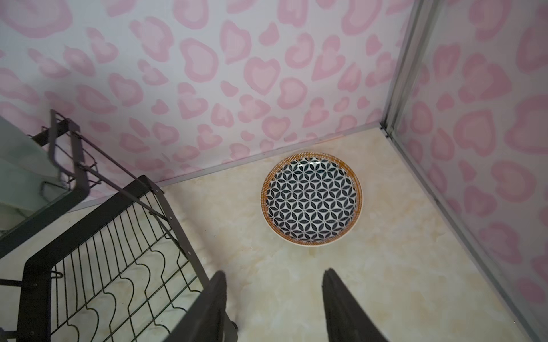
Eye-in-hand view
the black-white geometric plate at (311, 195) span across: 19.9cm
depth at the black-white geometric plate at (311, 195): 41.9cm
